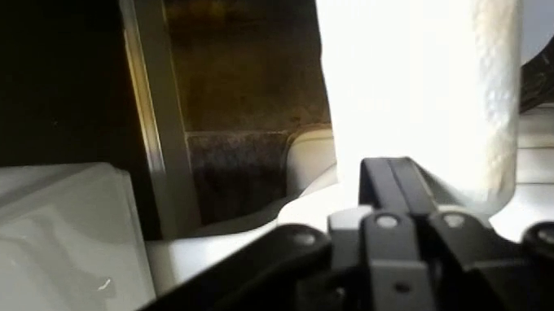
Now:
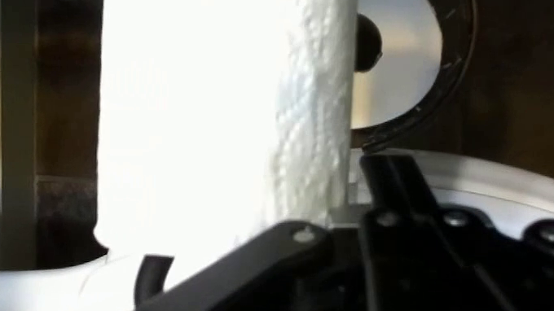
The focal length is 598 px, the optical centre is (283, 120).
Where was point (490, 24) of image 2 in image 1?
out of view
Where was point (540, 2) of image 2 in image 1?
out of view
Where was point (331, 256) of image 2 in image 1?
on the gripper
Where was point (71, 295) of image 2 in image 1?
hidden
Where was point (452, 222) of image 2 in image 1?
on the gripper
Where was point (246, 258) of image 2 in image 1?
on the gripper
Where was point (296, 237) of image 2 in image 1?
on the gripper
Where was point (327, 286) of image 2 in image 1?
on the gripper
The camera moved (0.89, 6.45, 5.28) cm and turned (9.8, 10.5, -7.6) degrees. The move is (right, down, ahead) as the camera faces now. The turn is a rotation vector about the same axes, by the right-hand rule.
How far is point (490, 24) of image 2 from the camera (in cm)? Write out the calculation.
Match in image 1: out of view, so can't triangulate
Depth: about 69.8 cm
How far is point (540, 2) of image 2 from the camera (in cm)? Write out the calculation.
Match in image 1: out of view, so can't triangulate
Depth: about 68.6 cm
